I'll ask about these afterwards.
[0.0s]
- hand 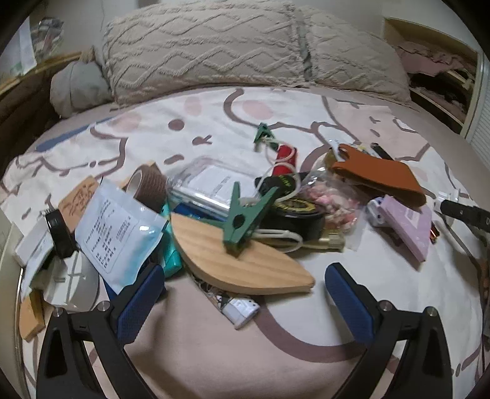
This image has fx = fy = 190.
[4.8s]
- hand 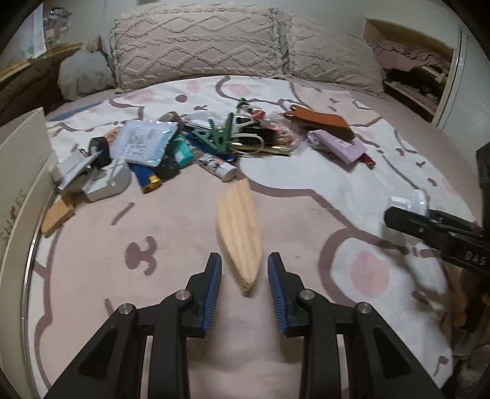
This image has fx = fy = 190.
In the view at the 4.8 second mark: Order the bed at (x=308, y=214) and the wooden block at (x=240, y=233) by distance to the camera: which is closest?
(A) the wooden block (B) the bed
(A)

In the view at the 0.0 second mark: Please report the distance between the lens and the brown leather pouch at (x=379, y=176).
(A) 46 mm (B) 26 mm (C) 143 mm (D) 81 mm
(C)

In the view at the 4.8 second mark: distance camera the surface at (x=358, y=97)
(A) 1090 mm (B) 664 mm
(B)

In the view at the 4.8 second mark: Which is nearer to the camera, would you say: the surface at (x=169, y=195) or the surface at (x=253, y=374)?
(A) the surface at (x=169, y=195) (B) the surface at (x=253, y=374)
(B)

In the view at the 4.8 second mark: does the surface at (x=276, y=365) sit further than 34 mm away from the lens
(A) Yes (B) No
(A)

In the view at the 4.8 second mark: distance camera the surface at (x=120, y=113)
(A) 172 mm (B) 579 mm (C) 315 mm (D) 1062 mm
(C)

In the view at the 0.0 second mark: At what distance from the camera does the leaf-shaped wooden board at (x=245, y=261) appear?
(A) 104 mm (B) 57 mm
(A)

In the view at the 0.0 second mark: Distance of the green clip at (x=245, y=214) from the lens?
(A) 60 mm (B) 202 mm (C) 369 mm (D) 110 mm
(D)

